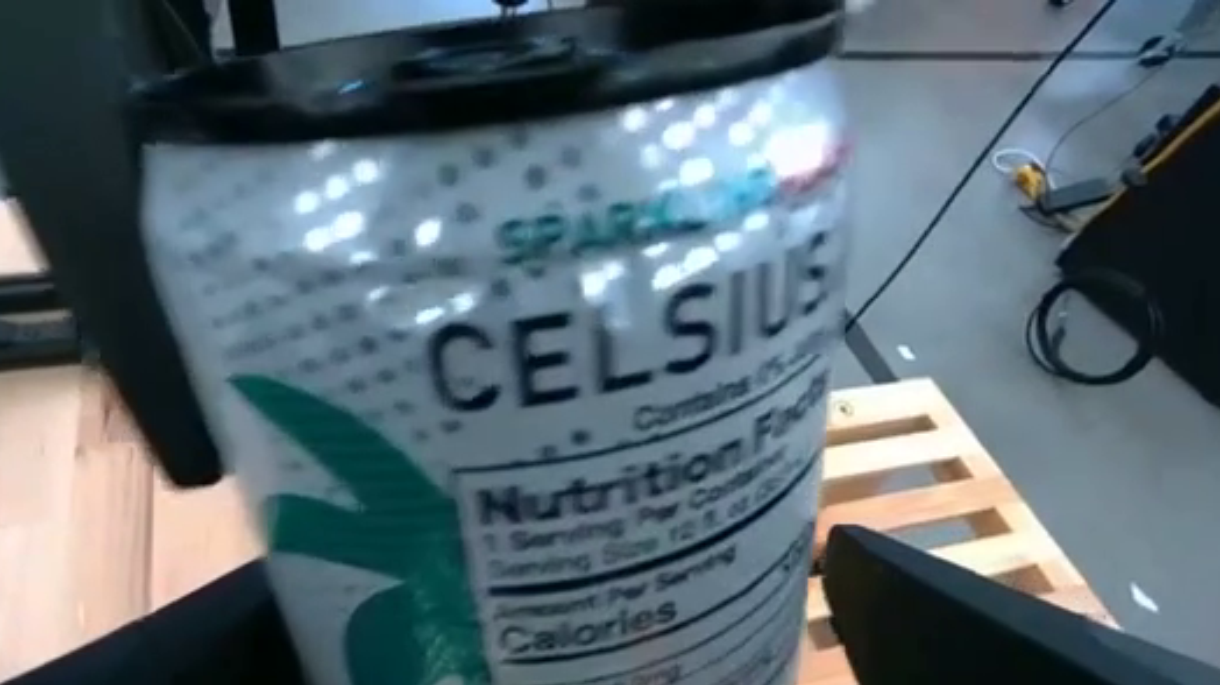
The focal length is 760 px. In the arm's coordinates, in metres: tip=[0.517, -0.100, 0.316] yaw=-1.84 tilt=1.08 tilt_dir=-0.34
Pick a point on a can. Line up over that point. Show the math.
Can: pixel (529, 443)
Going straight down, the gripper lands: below the image
Offset right in the image ≈ -0.016 m
Offset up in the image ≈ -0.023 m (measured parallel to the ground, though from here the point appears above the landing spot)
Image right, in the arm's axes = (cos(yaw), sin(yaw)) = (cos(-1.84), sin(-1.84)) = (-0.266, -0.964)
Image up, in the arm's axes = (-sin(yaw), cos(yaw)) = (0.964, -0.266)
Move = offset right × image right + offset up × image up = -0.016 × (-0.266, -0.964) + (-0.023) × (0.964, -0.266) = (-0.018, 0.022) m
Goal = tip + move = (0.517, -0.100) + (-0.018, 0.022) = (0.499, -0.078) m
Length of the move = √((-0.018)² + 0.022²) = 0.028 m
Already lined up (within 0.02 m)? 0.028 ≥ 0.02, so no
